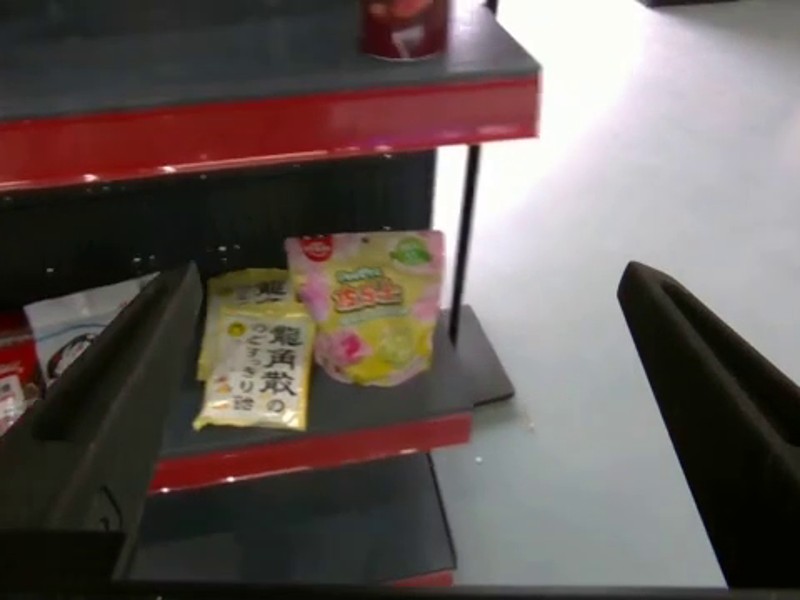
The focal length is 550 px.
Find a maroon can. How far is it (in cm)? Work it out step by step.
Position in the image: (402, 25)
Edge pixels: (362, 30), (447, 30)
Apparent size = 447 - 362 = 85 px
Actual size ~ 5.8 cm
Depth = focal length * actual size / apparent size = 550 * 5.8 / 85 = 37.5 cm
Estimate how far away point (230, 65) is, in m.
0.378
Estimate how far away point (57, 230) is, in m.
0.743
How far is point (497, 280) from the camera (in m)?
1.528
